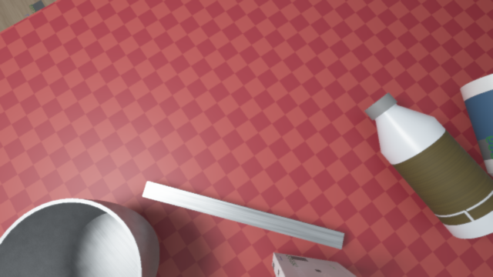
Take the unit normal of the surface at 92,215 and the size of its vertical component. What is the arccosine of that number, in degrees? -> 74
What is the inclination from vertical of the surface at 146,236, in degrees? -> 5
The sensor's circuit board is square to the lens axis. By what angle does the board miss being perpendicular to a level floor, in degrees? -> 78
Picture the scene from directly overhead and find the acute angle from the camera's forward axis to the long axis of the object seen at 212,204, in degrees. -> 75
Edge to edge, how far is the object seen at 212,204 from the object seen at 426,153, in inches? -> 3
